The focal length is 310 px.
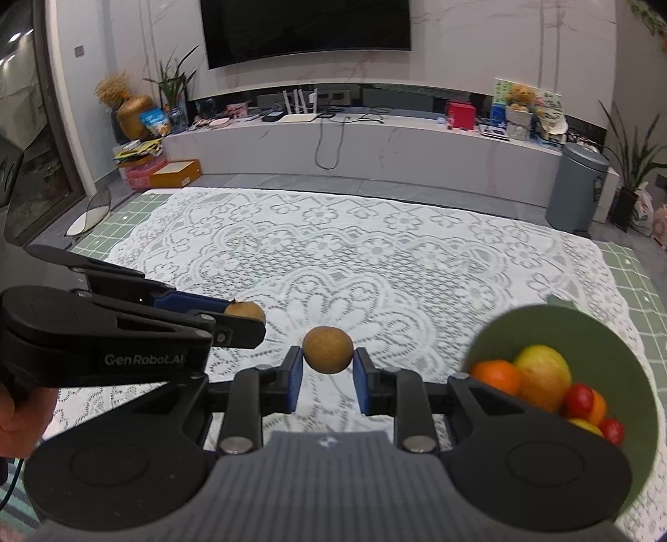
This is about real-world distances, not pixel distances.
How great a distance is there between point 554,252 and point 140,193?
229.3 centimetres

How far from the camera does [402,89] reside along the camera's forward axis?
145.0 cm

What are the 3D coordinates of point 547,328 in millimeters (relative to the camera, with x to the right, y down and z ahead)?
(194, 42, 226)

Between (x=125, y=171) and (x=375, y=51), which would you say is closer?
(x=375, y=51)

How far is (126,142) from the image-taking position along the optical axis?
6.259ft

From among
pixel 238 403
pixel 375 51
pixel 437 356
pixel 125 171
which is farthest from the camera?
pixel 125 171

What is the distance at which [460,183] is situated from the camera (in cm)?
141.8

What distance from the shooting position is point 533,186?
49.99 inches

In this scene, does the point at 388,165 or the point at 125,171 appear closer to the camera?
the point at 388,165

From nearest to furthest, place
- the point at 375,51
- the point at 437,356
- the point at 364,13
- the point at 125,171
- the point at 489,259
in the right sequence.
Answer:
the point at 437,356
the point at 489,259
the point at 364,13
the point at 375,51
the point at 125,171

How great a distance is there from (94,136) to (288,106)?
1796mm

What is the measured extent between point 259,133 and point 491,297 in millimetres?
1586

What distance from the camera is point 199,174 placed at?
72.35 inches

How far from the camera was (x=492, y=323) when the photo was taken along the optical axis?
0.218m

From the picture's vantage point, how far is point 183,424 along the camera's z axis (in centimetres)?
6.1

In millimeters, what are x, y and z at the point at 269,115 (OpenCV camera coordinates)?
(-341, -945, 1589)

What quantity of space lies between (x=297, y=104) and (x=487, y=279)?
161.5 centimetres

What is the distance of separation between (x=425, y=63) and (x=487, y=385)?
1716mm

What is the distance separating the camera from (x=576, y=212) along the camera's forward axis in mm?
1055

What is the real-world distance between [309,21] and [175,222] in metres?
1.399

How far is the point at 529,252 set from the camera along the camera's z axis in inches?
16.08

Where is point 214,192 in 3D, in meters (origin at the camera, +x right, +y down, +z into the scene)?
(-0.250, -0.192, 0.632)

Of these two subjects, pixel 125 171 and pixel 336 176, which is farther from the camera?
pixel 125 171
